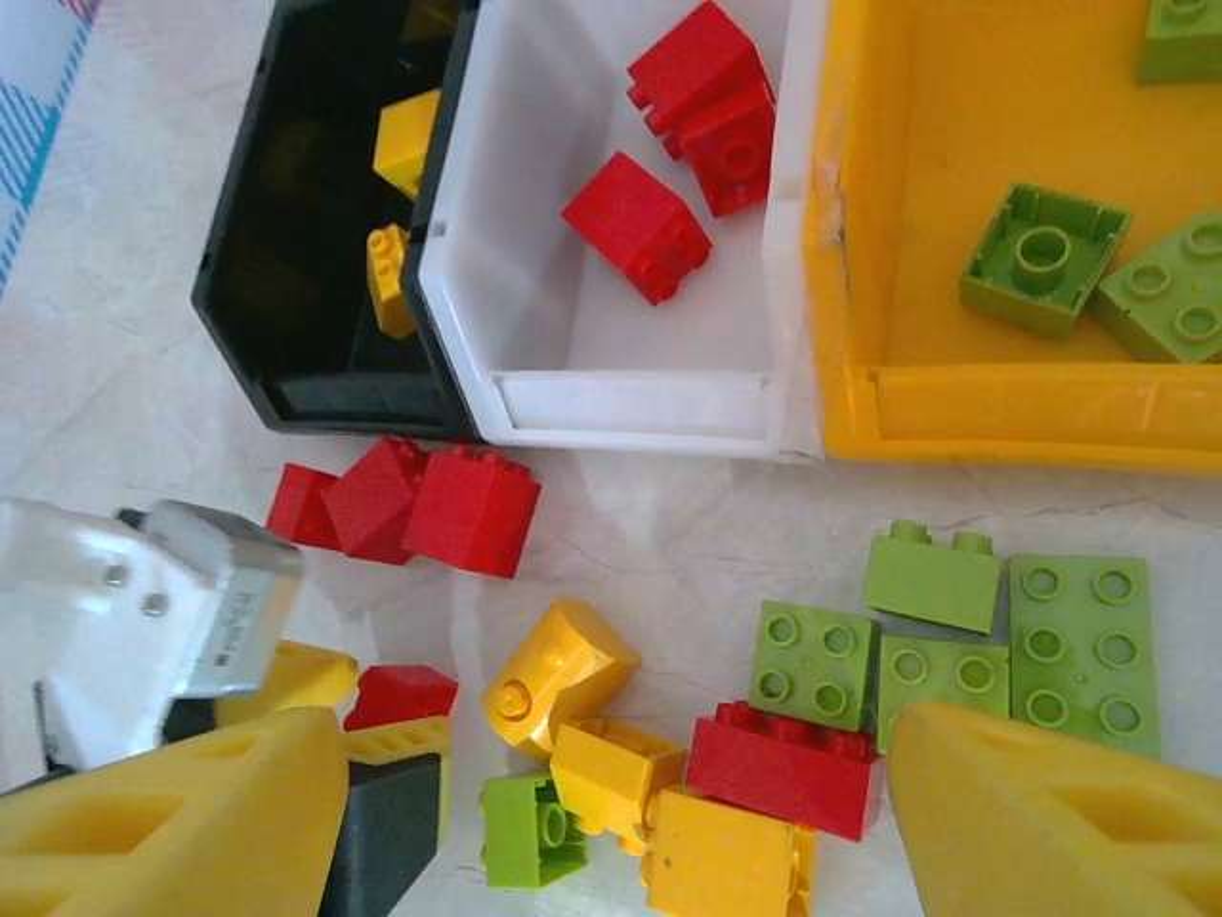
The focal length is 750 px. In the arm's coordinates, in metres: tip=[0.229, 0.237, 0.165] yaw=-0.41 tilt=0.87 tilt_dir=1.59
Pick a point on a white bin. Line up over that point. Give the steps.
White bin: at (629, 405)
Where the gripper would land: (826, 719)
Offset right in the image ≈ -0.048 m
Offset up in the image ≈ 0.094 m
Image right, in the arm's axes = (cos(yaw), sin(yaw)) = (cos(-0.41), sin(-0.41)) = (0.917, -0.399)
Image up, in the arm's axes = (-sin(yaw), cos(yaw)) = (0.399, 0.917)
Move = offset right × image right + offset up × image up = -0.048 × (0.917, -0.399) + 0.094 × (0.399, 0.917) = (-0.007, 0.105) m
New position = tip + move = (0.229, 0.237) + (-0.007, 0.105) = (0.222, 0.342) m
Length of the move = √((-0.007)² + 0.105²) = 0.105 m
Lined up to begin with (within 0.02 m)? 0.105 ≥ 0.02, so no
